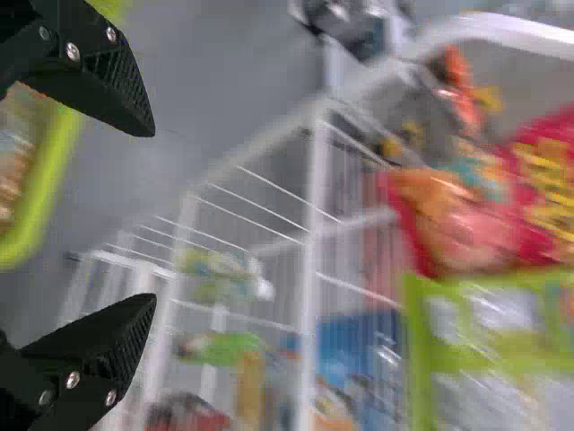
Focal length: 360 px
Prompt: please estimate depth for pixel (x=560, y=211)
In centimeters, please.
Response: about 35.2 cm

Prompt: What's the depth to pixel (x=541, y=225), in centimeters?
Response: about 35.6 cm

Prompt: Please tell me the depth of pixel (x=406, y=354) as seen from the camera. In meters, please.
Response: about 0.353 m

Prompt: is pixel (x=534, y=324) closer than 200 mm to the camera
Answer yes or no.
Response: no

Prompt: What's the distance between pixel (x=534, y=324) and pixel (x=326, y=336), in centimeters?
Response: about 22.0 cm

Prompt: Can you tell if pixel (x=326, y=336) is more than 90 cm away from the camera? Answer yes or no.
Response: no

